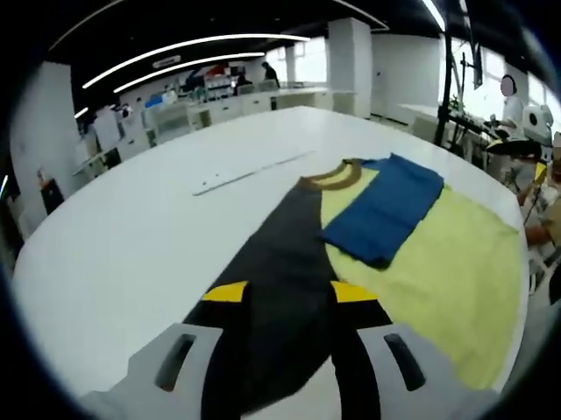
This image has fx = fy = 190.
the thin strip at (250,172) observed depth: 36.0 centimetres.
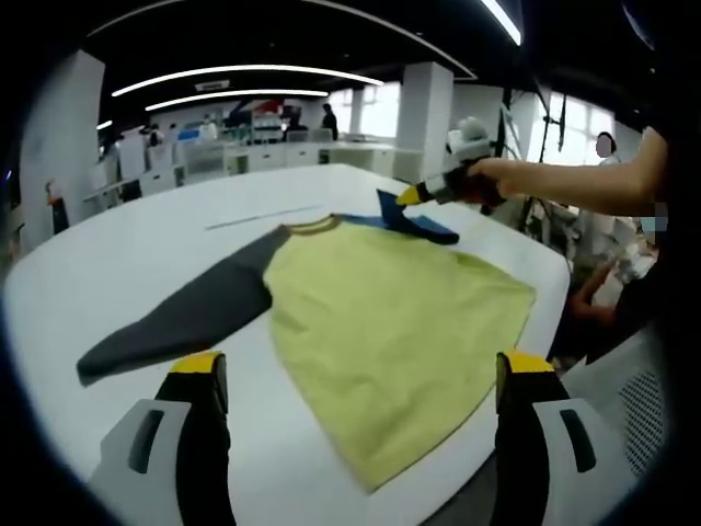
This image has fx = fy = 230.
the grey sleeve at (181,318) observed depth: 21.2 centimetres.
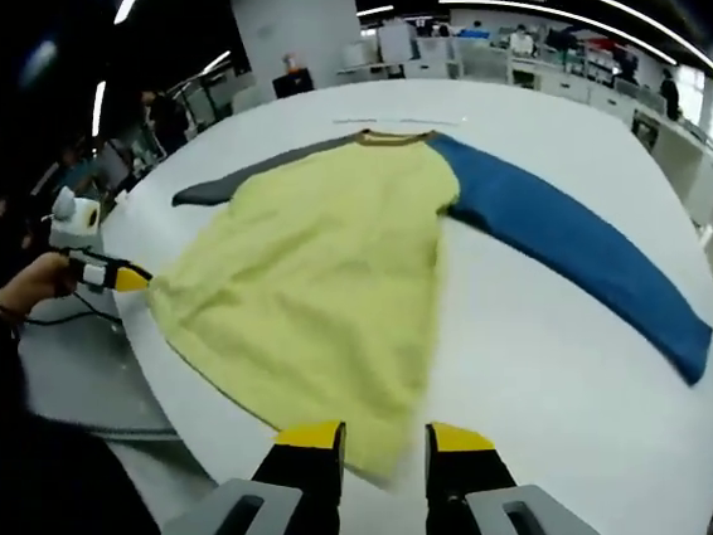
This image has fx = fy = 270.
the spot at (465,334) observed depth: 15.7 centimetres.
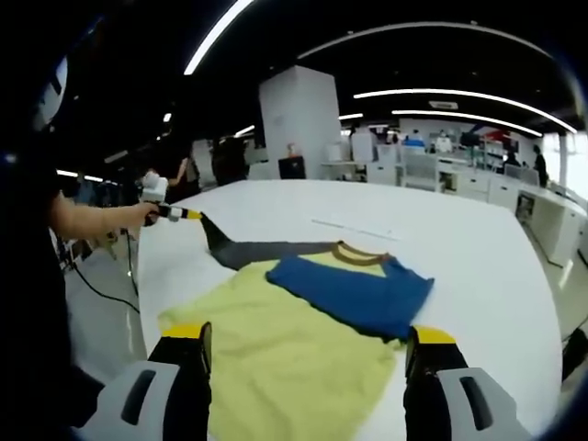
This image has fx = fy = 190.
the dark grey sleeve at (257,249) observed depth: 50.3 centimetres.
